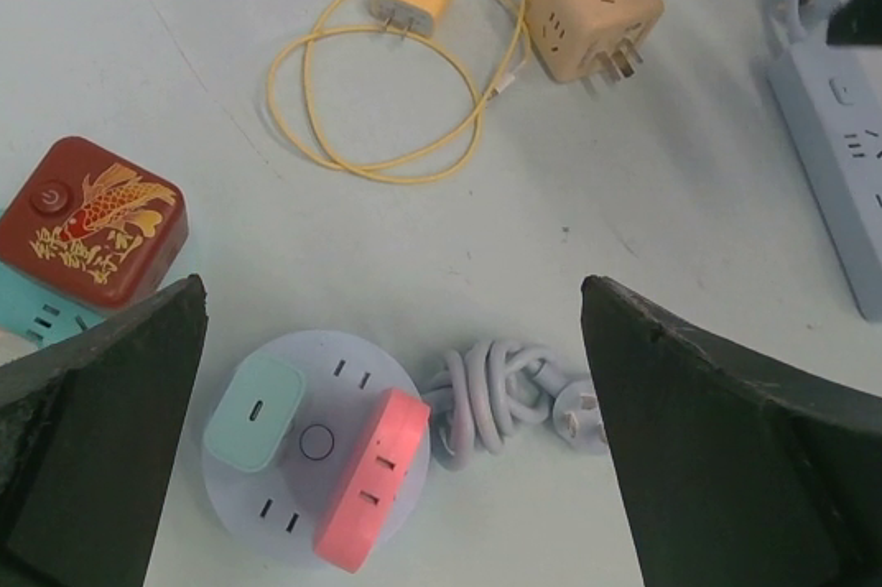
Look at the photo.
i want the pink plug @ (380, 462) where the teal plug @ (252, 418) is. how far left/right, up/down and forward/back in camera terms?
=> Left 49 mm, up 10 mm, forward 17 mm
Would a 60 mm gap between the fingers be too small for the teal plug @ (252, 418)?
=> No
